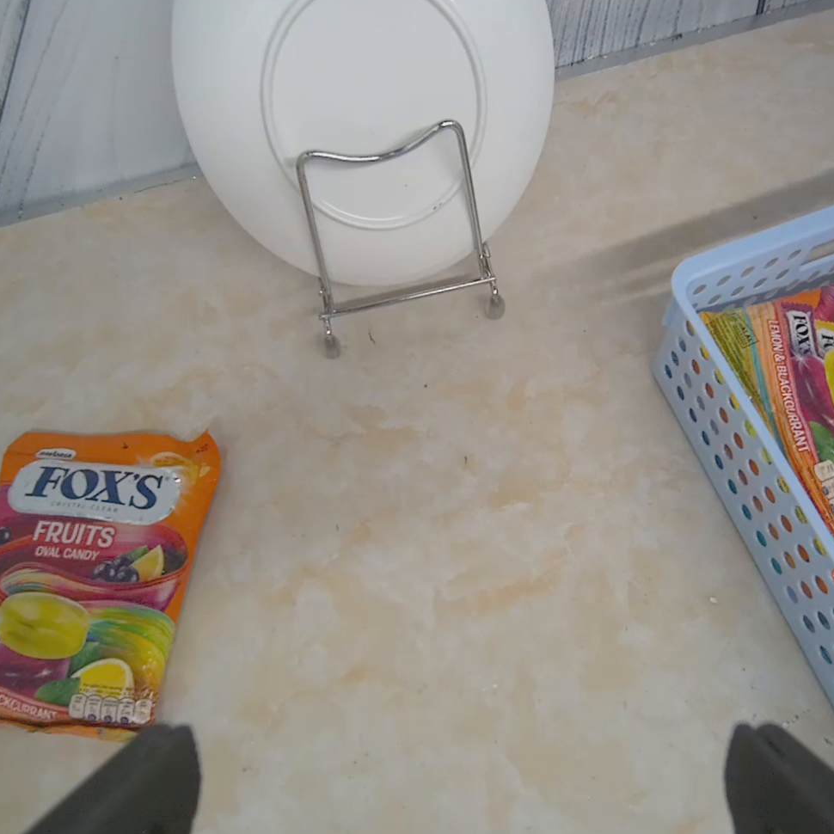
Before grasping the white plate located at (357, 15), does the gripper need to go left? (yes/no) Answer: Yes.
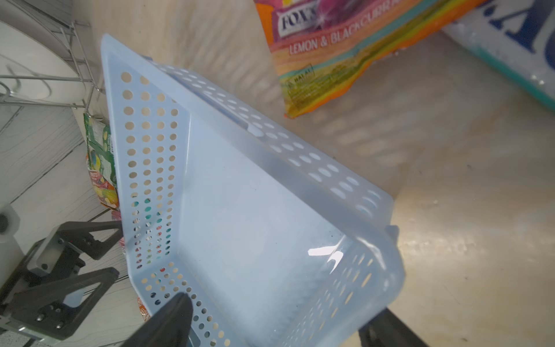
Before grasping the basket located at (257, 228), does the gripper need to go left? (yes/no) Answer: Yes.
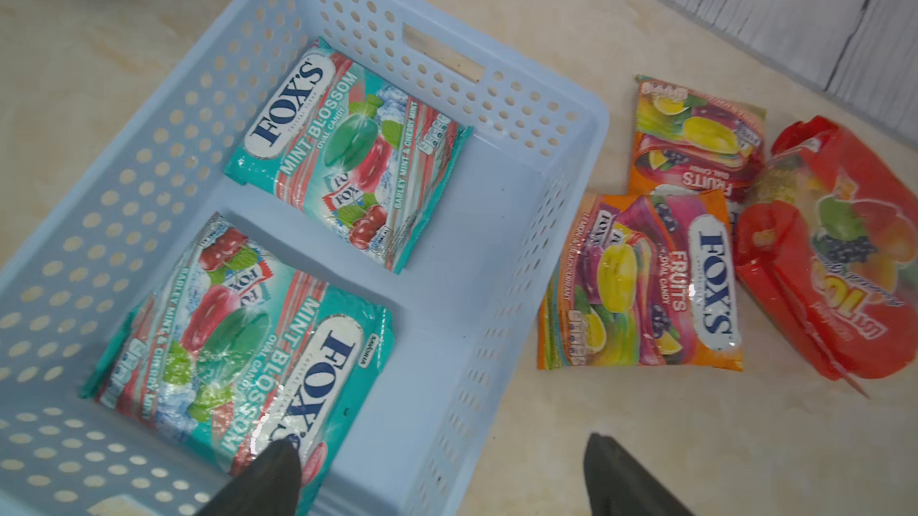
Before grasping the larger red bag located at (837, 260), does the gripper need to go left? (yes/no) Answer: No.
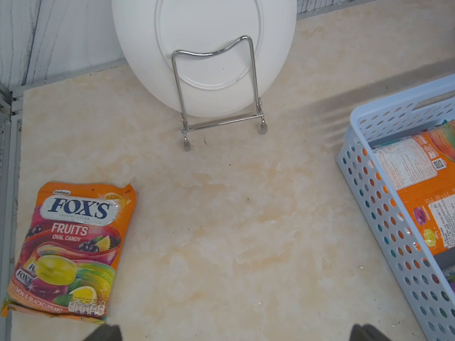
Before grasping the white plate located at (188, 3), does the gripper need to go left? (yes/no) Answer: Yes.
